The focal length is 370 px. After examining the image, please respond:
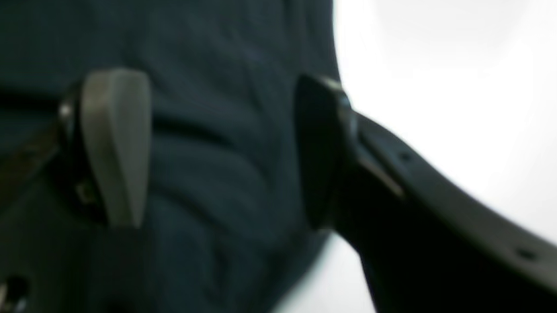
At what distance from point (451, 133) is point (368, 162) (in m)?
0.156

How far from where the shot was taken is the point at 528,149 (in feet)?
0.752

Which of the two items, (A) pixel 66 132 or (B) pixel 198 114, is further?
(B) pixel 198 114

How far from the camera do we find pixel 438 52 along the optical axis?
9.03 inches

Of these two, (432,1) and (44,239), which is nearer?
(44,239)

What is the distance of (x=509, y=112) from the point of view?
0.232 meters

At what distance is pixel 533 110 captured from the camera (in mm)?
238

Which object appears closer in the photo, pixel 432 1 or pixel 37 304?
pixel 37 304

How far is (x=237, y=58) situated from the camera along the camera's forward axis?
6.91 inches

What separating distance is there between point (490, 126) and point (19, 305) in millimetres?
235

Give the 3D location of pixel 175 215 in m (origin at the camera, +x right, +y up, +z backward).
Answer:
(-0.043, -0.025, -0.150)

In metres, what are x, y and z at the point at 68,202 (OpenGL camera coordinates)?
(-0.047, -0.010, -0.077)

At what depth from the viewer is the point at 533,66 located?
247mm

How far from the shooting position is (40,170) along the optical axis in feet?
0.217

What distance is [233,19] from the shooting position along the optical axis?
0.179 metres

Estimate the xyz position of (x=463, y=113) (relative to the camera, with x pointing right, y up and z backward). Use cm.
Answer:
(10.1, 2.5, -22.3)

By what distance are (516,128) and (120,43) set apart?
22.0cm

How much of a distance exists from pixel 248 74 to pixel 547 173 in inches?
6.93

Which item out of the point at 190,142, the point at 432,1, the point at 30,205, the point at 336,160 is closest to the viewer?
the point at 30,205

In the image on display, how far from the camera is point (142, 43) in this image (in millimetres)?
159

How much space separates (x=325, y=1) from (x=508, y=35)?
12.1 centimetres

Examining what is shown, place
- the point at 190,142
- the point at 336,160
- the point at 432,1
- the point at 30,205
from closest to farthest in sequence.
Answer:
the point at 30,205 < the point at 336,160 < the point at 190,142 < the point at 432,1

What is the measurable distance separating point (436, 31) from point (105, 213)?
220mm
